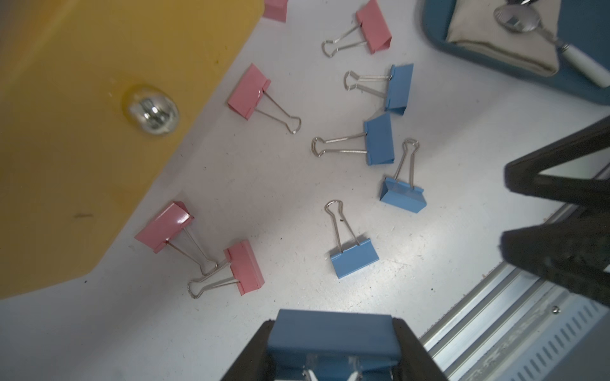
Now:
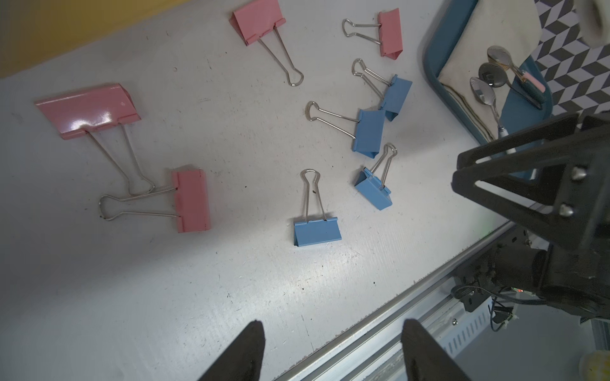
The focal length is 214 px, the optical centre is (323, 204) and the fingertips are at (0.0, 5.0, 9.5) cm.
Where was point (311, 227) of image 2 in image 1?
[347, 256]
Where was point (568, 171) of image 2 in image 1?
out of view
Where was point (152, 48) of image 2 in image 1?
[187, 160]
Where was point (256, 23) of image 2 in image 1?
[248, 98]
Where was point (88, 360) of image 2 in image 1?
out of view
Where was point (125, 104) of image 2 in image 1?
[182, 214]
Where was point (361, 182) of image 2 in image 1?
[385, 194]
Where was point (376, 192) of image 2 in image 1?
[405, 198]
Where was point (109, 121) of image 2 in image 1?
[177, 230]
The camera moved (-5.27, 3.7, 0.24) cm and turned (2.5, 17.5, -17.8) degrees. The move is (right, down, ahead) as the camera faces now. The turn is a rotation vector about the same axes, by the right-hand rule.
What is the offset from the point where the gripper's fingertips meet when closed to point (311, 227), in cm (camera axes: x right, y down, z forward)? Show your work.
Same point in image 1: (347, 256)
Lens distortion: small
With the camera's turn undone = (347, 256) rotated by (-2.5, -17.5, 17.8) degrees = (263, 262)
Parallax in x = 263 - 311 = -48 px
Pixels from centre = 263 - 323 = -60 px
Depth = (focal length * move right - pixels from centre * move ahead) / parallax = (214 * (-5.27) - (-60) * 0.24) / (-48) = (-1127.78 - (-14.4)) / (-48) = -1113.38 / (-48) = 23.2 cm
Right of the camera = (x - centre x) * depth / focal length = (311 - 323) * 23.2 / 214 = -1.3 cm
Down from the camera = (y - centre y) * depth / focal length = (227 - 204) * 23.2 / 214 = 2.5 cm
Offset = (right, down, depth) - fingertips = (-1.3, 2.5, 23.2) - (0.0, 5.0, 9.5) = (-1.3, -2.5, 13.7) cm
Would the fingertips close on that exact spot? no
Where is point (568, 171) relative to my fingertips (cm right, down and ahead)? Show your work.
Same point in image 1: out of view, so can't triangulate
Depth by eye: about 12.6 cm
Right of the camera = (x - centre x) * depth / focal length = (568 - 323) * 12.6 / 214 = 14.4 cm
Down from the camera = (y - centre y) * depth / focal length = (171 - 204) * 12.6 / 214 = -1.9 cm
Offset = (right, down, depth) - fingertips = (14.4, -1.9, 12.6) - (0.0, 5.0, 9.5) = (14.4, -6.9, 3.1) cm
Would the fingertips close on that exact spot? no
